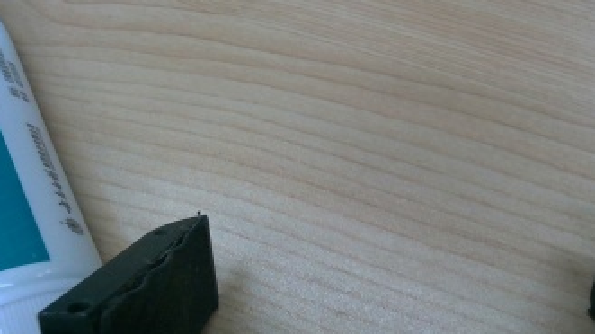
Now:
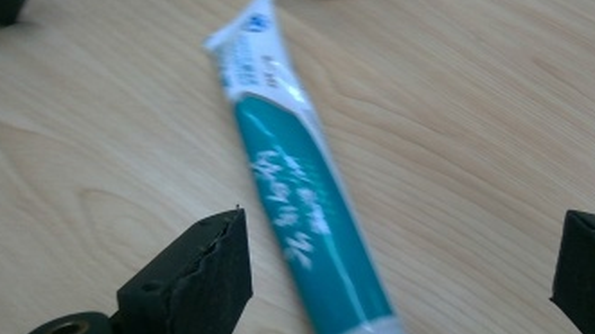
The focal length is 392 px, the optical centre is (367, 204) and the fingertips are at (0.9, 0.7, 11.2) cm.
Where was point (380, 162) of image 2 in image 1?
[123, 70]
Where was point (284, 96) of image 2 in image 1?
out of view
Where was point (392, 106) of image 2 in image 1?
out of view
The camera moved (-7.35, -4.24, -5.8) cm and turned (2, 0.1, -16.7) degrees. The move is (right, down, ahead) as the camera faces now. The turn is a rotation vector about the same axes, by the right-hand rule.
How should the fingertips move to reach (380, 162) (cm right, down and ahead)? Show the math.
Same point in image 1: (123, 70)
Lens distortion: small
Without the rotation = (123, 70) rotated by (-2, -0.1, 16.7) degrees = (172, 21)
Parallax in x = 172 − 380 = -208 px
Pixels from centre = 172 − 367 = -195 px
Depth = (focal length × move right − pixels from centre × move ahead) ÷ parallax = (392 × (-7.35) − (-195) × (-5.8)) ÷ (-208) = (-2881.2 − 1131) ÷ (-208) = -4012.2 ÷ (-208) = 19.3 cm
Right of the camera = (x − centre x) × depth ÷ focal length = (380 − 367) × 19.3 ÷ 392 = 0.6 cm
Down from the camera = (y − centre y) × depth ÷ focal length = (162 − 204) × 19.3 ÷ 392 = -2.1 cm
Offset = (right, down, depth) − fingertips = (0.6, -2.1, 19.3) − (0.9, 0.7, 11.2) = (-0.3, -2.8, 8.1) cm
Would closing now pinch that exact spot? no
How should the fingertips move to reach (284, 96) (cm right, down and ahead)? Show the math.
Same point in image 1: out of view, so can't triangulate
Depth by eye ≈ 17.5 cm
Right of the camera = (x − centre x) × depth ÷ focal length = (284 − 367) × 17.5 ÷ 392 = -3.7 cm
Down from the camera = (y − centre y) × depth ÷ focal length = (96 − 204) × 17.5 ÷ 392 = -4.8 cm
Offset = (right, down, depth) − fingertips = (-3.7, -4.8, 17.5) − (0.9, 0.7, 11.2) = (-4.6, -5.5, 6.3) cm
Would closing now pinch that exact spot? no
